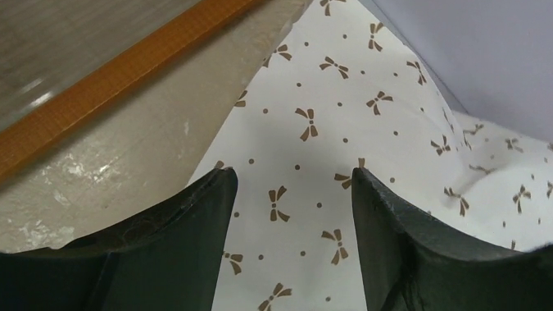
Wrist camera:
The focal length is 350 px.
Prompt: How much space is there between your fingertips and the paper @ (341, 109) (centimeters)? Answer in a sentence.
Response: The Euclidean distance from the gripper fingertips to the paper is 6.1 centimeters.

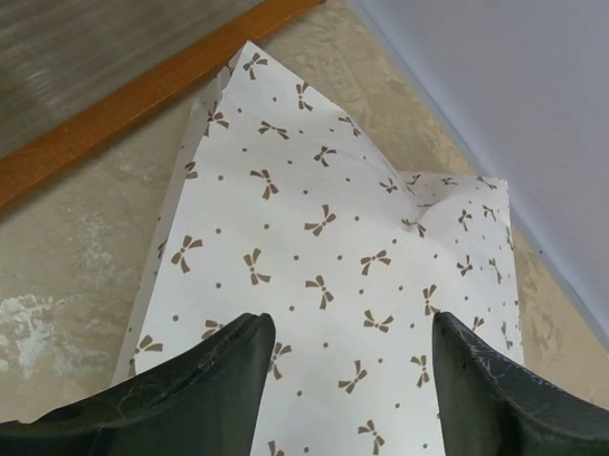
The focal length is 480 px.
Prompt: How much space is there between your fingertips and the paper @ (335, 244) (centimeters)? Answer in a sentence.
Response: The Euclidean distance from the gripper fingertips to the paper is 10.7 centimeters.

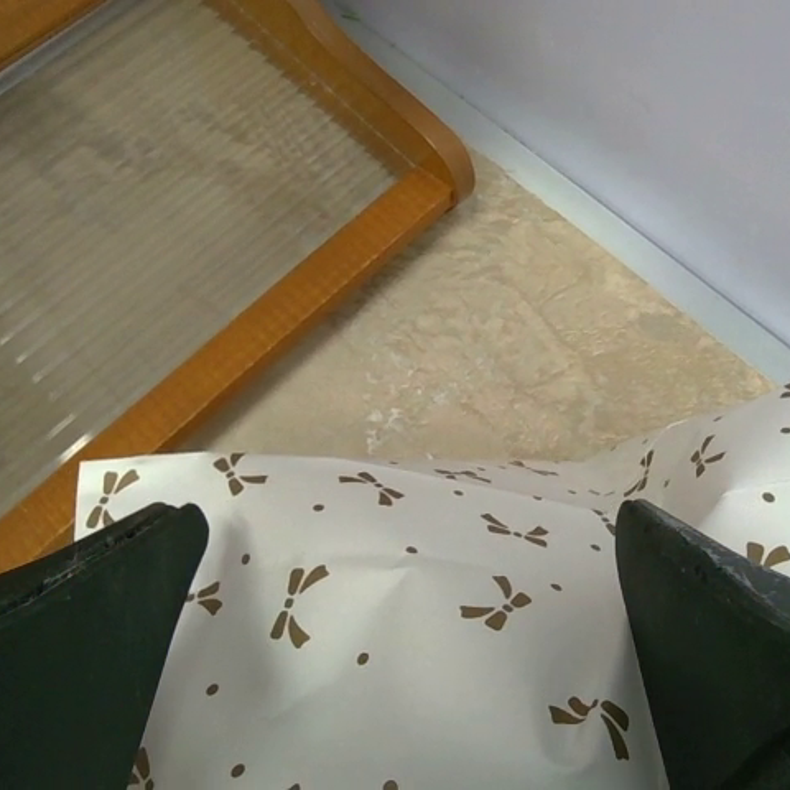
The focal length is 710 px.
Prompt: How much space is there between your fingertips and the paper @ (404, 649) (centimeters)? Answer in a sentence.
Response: The Euclidean distance from the gripper fingertips to the paper is 2.7 centimeters.

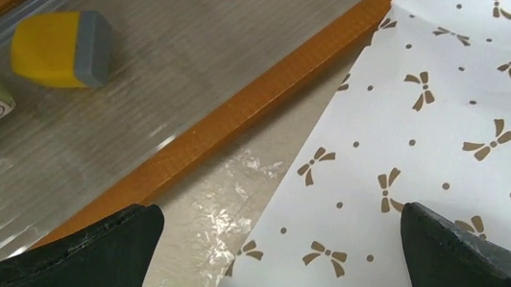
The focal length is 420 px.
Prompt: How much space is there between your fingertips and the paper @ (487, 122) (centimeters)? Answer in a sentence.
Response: The Euclidean distance from the gripper fingertips to the paper @ (487, 122) is 8.6 centimeters.

